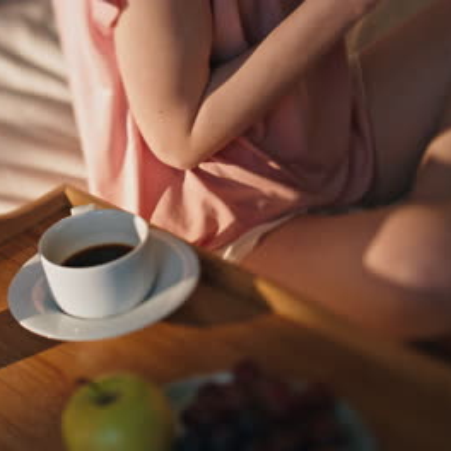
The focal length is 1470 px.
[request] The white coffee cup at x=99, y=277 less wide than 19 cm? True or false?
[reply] True.
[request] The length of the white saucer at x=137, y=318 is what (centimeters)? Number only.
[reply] 15.1
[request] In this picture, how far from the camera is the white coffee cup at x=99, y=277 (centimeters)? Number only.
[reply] 112.5
